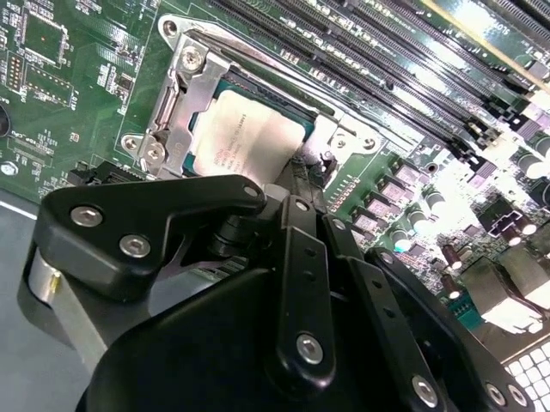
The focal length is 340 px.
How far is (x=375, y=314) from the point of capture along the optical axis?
0.079 m

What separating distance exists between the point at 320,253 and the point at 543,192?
0.368ft

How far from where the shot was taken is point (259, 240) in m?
0.111

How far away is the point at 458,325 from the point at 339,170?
0.274ft

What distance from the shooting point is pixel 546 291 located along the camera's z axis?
0.501ft

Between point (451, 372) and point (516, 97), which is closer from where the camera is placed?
point (451, 372)

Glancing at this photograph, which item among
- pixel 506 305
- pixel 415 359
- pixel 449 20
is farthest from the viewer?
pixel 506 305

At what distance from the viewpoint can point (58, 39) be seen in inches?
5.39

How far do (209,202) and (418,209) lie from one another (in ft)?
0.373

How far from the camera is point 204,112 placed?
14.1 centimetres

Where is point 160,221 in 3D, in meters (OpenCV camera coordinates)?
(-0.027, 0.004, 0.080)

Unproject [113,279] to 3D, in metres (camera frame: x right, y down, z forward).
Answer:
(-0.031, 0.015, 0.066)

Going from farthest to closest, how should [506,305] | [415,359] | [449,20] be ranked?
[506,305]
[449,20]
[415,359]

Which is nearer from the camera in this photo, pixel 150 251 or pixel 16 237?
pixel 150 251

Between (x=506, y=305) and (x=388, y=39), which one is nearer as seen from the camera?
(x=388, y=39)

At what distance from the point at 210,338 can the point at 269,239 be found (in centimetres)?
4.7

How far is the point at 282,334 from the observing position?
0.205ft

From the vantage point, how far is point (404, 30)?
0.124m

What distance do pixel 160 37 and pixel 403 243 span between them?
0.470 feet

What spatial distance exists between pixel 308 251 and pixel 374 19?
8.9 cm

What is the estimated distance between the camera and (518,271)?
0.537 ft

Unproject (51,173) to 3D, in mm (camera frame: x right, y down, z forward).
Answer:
(-114, -16, 173)

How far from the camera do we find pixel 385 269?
11.3 centimetres
